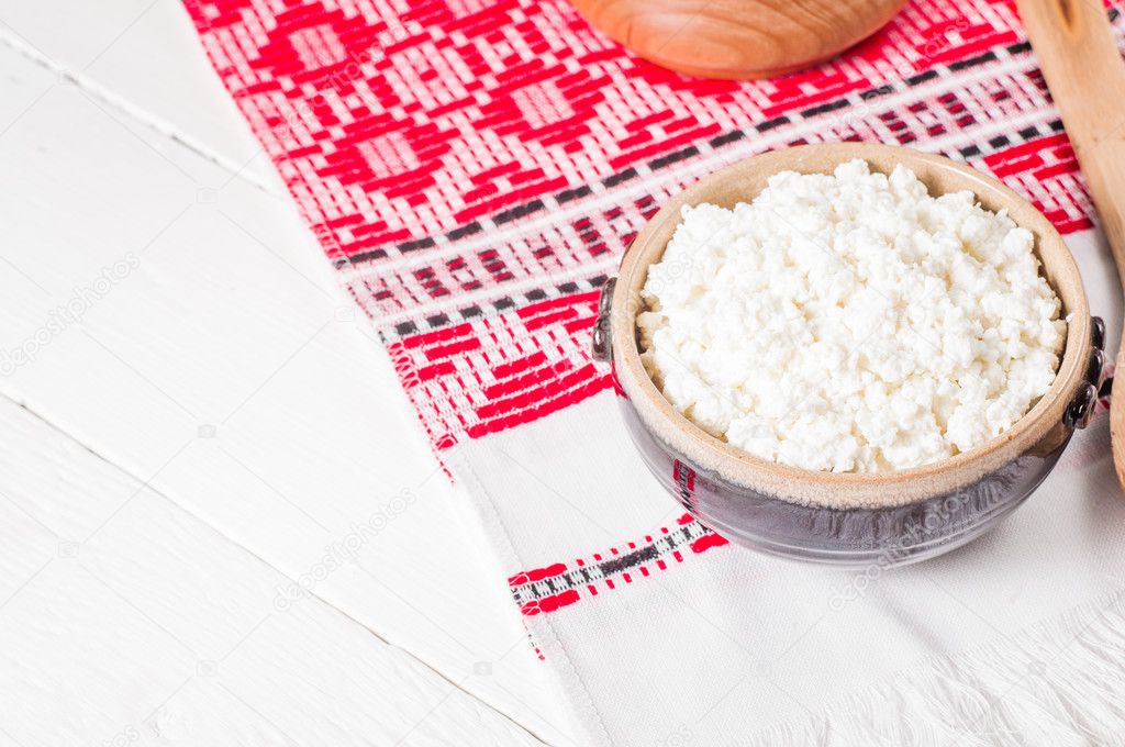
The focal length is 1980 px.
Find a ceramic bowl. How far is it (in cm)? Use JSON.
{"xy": [846, 499], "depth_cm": 51.6}
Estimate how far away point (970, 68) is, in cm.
70.2
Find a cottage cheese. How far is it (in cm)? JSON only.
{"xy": [849, 322], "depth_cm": 53.6}
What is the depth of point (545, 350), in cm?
63.6
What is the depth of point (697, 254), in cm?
55.8
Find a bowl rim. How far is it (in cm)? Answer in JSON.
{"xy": [853, 483], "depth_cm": 51.3}
